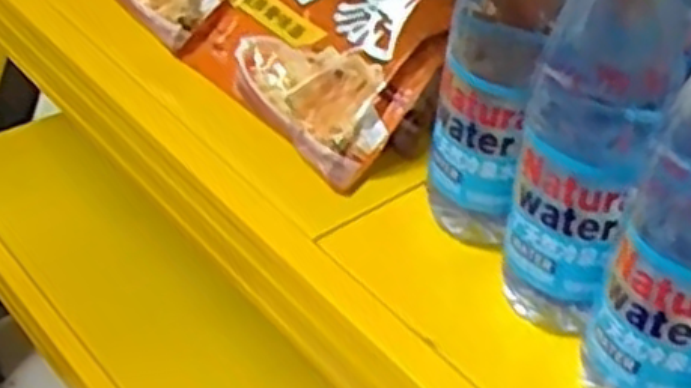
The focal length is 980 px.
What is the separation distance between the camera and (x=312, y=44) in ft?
1.88

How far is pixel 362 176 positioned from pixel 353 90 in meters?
0.05

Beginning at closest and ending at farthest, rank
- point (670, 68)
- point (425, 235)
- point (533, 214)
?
point (670, 68)
point (533, 214)
point (425, 235)

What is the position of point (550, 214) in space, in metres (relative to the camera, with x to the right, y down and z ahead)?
(0.091, 0.009, 0.431)

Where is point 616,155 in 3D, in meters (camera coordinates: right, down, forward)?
(0.115, -0.016, 0.409)

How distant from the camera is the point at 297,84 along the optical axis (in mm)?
564

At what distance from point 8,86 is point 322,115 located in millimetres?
734

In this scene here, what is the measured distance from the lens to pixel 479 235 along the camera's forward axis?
1.701 ft

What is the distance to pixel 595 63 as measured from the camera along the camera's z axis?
1.341 feet

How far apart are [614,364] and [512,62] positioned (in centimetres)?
14.0

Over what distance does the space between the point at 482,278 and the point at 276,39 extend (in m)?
0.19

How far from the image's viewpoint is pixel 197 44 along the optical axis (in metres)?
0.62

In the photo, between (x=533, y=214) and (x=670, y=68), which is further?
(x=533, y=214)

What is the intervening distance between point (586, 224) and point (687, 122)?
0.07 metres

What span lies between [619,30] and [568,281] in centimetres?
12.0

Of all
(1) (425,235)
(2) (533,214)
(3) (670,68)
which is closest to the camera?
(3) (670,68)

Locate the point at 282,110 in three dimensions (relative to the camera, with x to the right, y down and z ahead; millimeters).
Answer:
(-36, -49, 569)

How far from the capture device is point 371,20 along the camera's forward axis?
55.9cm

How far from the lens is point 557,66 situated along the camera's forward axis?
417 millimetres

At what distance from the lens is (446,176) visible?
1.630ft

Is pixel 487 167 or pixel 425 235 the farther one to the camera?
pixel 425 235

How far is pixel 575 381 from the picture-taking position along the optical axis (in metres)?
0.46

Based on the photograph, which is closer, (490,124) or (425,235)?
(490,124)
